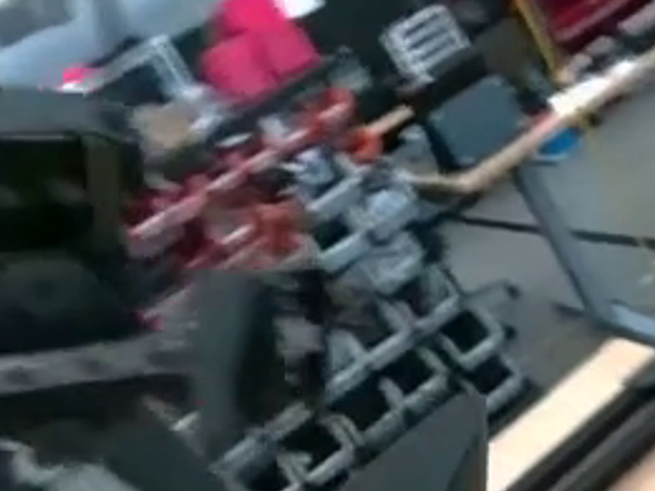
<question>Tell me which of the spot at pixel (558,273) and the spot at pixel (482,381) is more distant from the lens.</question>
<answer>The spot at pixel (558,273).</answer>
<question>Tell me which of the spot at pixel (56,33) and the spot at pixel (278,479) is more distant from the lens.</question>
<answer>The spot at pixel (56,33).</answer>
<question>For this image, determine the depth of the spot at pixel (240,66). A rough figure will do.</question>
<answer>About 7 ft.</answer>
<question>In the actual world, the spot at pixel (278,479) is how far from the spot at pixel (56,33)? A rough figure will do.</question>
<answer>About 11 ft.</answer>
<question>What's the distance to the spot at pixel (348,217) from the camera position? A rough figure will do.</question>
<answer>About 7 ft.</answer>
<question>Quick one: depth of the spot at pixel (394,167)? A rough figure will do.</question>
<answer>About 8 ft.</answer>
